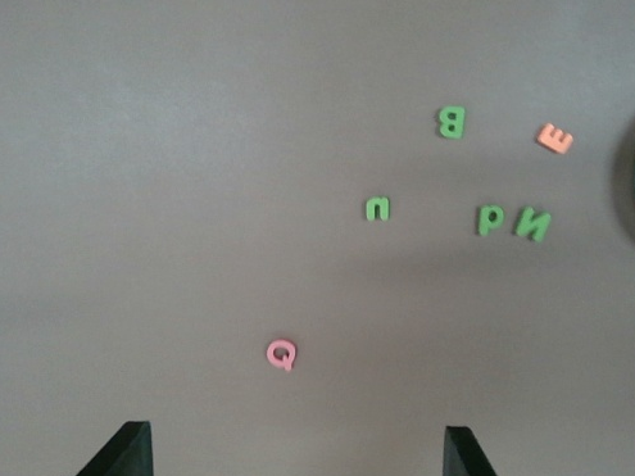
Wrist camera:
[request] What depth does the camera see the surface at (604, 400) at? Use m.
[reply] 0.583
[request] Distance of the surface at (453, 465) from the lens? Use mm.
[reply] 136
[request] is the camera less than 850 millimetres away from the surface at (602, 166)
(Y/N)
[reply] Y
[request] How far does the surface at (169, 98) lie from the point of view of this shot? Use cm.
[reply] 52.0
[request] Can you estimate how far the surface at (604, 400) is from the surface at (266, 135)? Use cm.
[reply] 50.9
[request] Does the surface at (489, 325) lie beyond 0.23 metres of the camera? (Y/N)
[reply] Y
